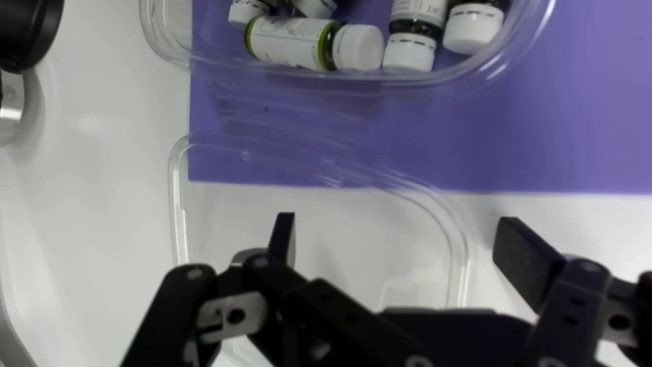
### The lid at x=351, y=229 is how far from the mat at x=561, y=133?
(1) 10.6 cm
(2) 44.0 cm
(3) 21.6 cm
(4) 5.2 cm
(1)

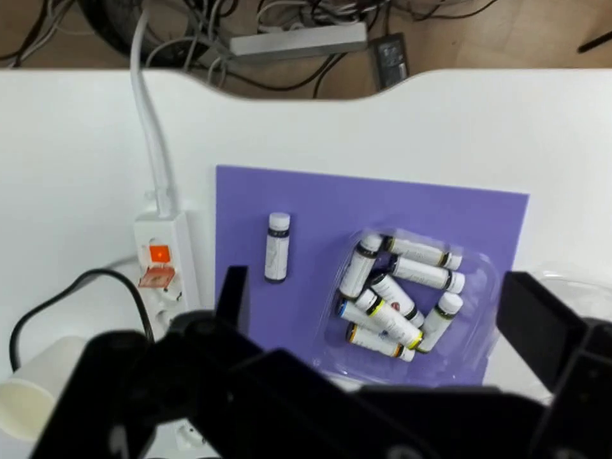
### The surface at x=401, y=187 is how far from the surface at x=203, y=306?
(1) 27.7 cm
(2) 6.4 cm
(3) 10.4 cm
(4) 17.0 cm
(1)

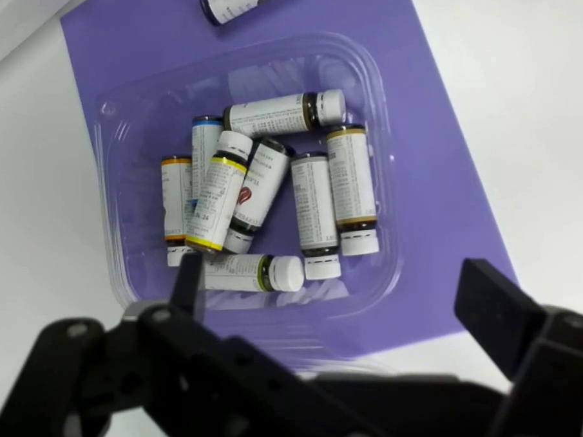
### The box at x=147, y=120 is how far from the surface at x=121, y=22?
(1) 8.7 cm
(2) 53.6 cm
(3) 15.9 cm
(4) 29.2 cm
(1)

